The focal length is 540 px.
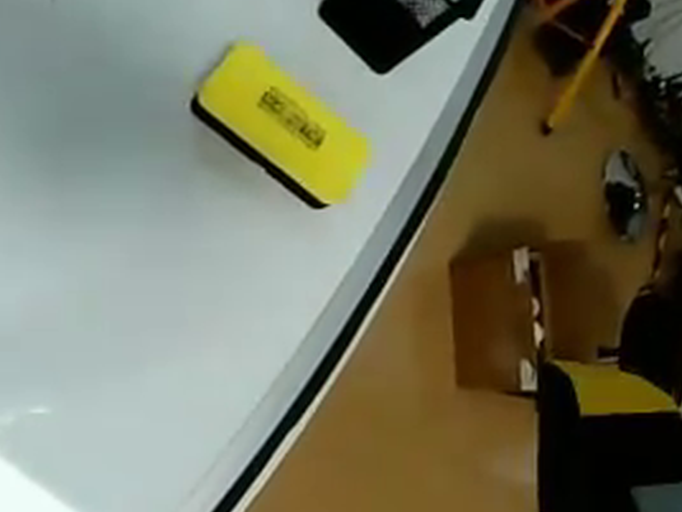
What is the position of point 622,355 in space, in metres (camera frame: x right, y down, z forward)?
(0.749, 0.294, 1.277)

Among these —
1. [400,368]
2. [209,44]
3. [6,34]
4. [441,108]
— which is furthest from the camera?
[400,368]

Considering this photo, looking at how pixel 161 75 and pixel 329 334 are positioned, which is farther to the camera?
pixel 329 334

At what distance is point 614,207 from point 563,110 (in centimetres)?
48.2

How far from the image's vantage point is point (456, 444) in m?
1.372

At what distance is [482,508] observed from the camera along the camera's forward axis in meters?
1.400

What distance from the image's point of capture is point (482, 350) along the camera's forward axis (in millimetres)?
1307

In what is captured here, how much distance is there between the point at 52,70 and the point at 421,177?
0.264m

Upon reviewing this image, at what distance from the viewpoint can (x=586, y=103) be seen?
1938mm

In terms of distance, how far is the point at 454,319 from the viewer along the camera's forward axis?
139.4 cm

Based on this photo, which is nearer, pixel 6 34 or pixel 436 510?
pixel 6 34

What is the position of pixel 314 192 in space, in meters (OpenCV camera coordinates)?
(-0.016, -0.038, 0.317)

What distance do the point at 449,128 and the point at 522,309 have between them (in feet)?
2.911

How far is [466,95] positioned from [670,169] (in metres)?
2.433

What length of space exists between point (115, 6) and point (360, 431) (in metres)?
1.118

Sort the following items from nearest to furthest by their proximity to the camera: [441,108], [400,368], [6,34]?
[6,34] → [441,108] → [400,368]

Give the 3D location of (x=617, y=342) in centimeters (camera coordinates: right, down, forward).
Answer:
(102.9, 36.4, 180.1)

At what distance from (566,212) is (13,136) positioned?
5.808ft

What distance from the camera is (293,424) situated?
0.318 meters

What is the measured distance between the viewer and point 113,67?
0.934 ft

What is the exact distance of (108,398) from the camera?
26.2 centimetres

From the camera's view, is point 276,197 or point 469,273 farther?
point 469,273

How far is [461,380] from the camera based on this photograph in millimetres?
1361
